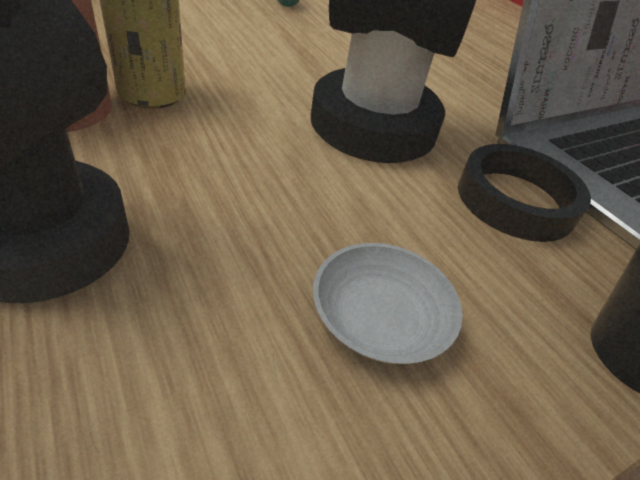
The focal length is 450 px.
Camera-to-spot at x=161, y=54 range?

370 mm.

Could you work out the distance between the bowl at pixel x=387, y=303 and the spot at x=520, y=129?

270 mm.

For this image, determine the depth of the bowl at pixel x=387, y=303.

273 mm.

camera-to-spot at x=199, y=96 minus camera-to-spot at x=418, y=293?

151 mm.

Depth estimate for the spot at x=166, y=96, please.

396 mm.

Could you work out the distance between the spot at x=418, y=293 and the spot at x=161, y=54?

281 mm.

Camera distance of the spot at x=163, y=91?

391 mm.

